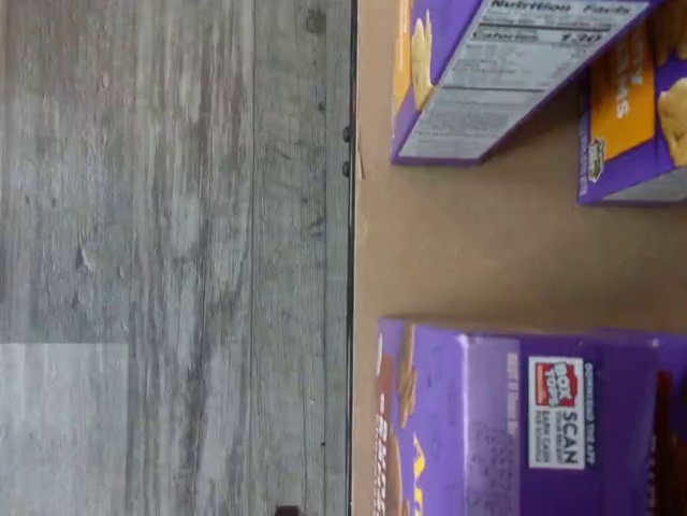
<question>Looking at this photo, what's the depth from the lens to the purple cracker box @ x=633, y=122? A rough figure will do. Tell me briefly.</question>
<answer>Roughly 0.29 m from the viewpoint.</answer>
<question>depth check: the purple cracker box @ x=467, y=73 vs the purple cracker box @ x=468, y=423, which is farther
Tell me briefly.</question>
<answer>Looks like the purple cracker box @ x=467, y=73.</answer>
